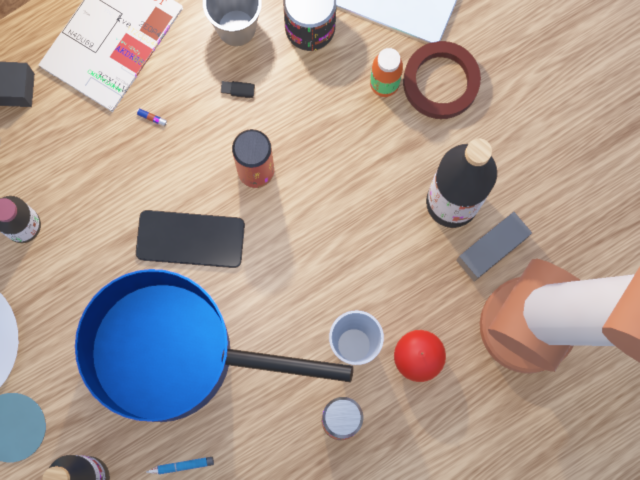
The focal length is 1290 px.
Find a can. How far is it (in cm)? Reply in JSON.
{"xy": [309, 22], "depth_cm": 177.3}
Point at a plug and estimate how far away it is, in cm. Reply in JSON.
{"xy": [238, 89], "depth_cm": 185.7}
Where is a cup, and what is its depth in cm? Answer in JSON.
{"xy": [233, 18], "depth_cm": 188.4}
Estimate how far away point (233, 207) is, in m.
1.839
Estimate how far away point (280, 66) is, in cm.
187.6
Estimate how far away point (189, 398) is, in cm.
178.7
